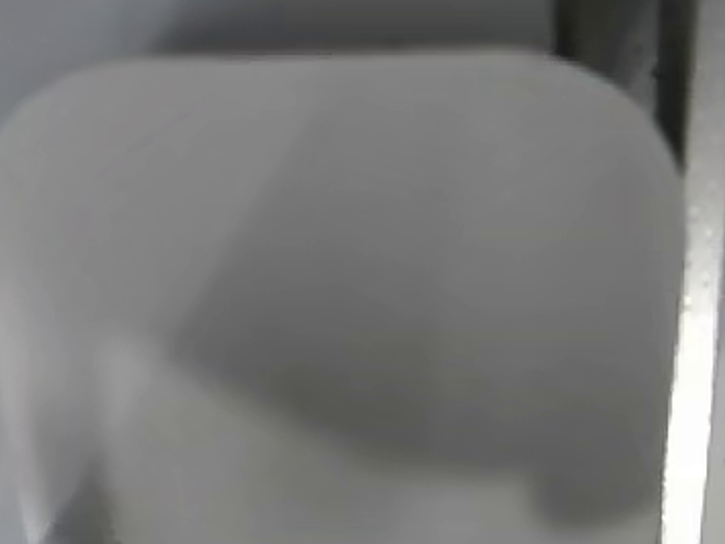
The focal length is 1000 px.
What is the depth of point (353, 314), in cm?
8.4
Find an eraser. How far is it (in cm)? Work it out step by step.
Pixel: (328, 477)
Edges: (37, 498), (658, 498)
Size in the image = 658 - 37 = 621 px
True size ≈ 5.7 cm
Depth = focal length × true size / size in the image = 1000 × 5.7 / 621 = 9.2 cm
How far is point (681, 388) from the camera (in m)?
0.123
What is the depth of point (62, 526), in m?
0.094
